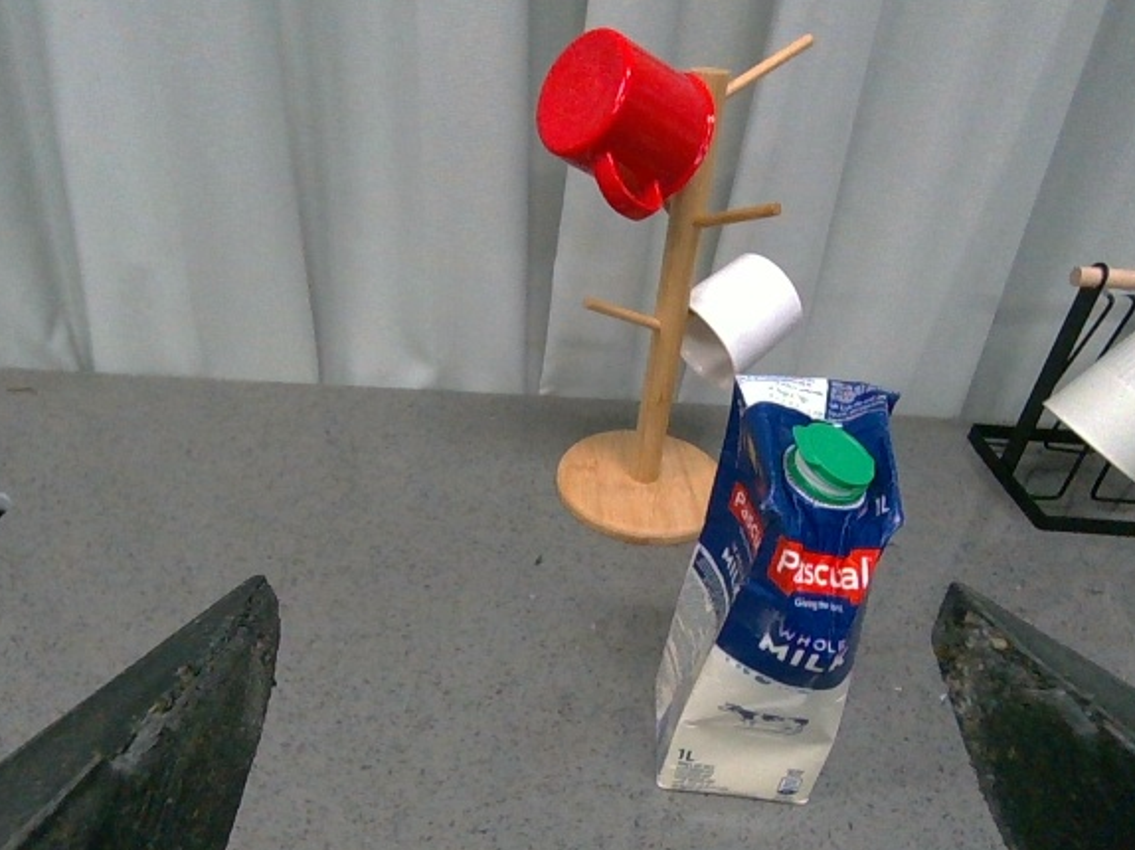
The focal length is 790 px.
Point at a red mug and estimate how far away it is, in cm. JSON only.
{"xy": [627, 117], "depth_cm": 38.6}
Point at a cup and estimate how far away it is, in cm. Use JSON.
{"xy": [746, 305], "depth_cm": 51.0}
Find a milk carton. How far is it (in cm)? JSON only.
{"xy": [801, 520], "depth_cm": 28.7}
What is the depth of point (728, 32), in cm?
55.7
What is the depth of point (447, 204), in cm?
61.2
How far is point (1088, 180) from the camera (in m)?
0.615
